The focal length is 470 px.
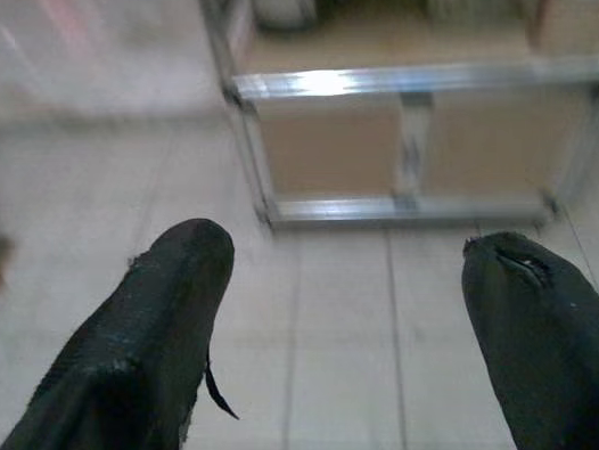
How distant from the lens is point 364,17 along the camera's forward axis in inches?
33.58

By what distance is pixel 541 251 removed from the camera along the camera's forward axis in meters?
0.08

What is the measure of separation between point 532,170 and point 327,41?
457 mm

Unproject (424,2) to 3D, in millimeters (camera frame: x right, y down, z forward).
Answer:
(224, -400, 821)

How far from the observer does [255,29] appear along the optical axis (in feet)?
2.68

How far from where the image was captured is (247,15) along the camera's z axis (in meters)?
0.81

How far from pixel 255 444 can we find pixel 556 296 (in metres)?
0.83

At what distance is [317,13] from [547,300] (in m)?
0.82

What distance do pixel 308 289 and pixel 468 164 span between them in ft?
1.32

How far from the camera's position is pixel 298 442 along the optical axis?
79.7cm

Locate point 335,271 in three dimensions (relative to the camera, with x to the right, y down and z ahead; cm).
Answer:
(7.6, 9.8, 98.2)

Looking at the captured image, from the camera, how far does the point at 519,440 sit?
76mm

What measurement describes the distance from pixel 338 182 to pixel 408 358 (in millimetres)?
355

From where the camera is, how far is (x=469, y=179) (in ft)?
2.94

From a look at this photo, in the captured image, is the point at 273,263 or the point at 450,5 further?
the point at 273,263

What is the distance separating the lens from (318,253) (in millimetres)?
1017

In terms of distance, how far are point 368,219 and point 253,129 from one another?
321 millimetres

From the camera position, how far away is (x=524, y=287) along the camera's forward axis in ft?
0.24

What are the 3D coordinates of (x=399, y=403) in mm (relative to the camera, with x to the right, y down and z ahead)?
(174, 313, 810)

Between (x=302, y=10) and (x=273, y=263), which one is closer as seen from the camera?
(x=302, y=10)
